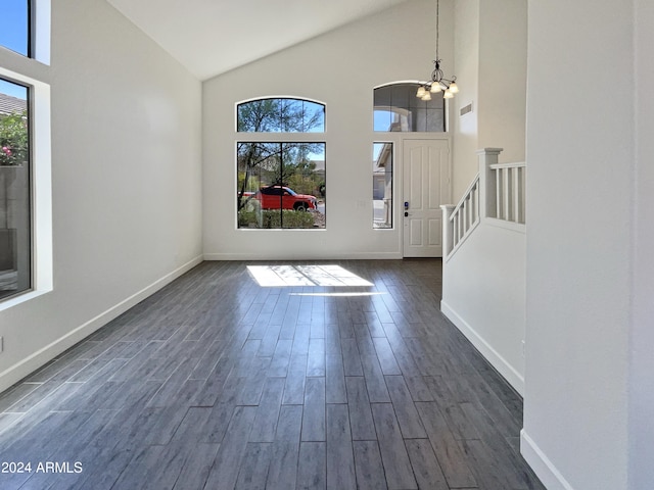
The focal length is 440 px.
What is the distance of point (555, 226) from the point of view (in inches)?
71.1

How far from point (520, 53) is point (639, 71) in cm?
657

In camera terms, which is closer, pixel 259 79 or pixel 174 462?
pixel 174 462

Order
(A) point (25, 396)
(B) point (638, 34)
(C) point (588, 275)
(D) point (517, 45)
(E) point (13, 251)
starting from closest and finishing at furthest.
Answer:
(B) point (638, 34)
(C) point (588, 275)
(A) point (25, 396)
(E) point (13, 251)
(D) point (517, 45)

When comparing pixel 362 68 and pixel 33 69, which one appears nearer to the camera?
pixel 33 69

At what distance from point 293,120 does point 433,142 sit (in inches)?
106

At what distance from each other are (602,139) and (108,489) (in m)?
2.33

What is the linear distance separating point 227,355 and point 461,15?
7248 millimetres

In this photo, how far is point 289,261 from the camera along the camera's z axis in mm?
8242

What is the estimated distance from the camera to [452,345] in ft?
12.1

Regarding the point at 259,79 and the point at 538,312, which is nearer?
the point at 538,312

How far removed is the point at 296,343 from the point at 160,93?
4099 mm

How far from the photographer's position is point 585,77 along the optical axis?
5.16 feet

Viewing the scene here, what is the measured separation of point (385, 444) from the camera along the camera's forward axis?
2215 mm

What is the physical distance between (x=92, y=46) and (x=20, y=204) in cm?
174

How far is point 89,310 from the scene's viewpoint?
4.01 metres

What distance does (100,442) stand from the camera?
2.23 m

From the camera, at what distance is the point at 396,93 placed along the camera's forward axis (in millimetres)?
8406

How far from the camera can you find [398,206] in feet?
27.8

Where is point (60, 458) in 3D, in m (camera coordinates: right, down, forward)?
(-1.26, 1.01, 2.09)

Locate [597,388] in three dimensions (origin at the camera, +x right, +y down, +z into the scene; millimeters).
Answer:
(926, 492, 1512)

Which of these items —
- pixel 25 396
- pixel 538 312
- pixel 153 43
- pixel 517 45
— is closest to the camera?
pixel 538 312

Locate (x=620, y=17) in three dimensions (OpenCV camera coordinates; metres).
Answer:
(0.90, -0.70, 1.35)
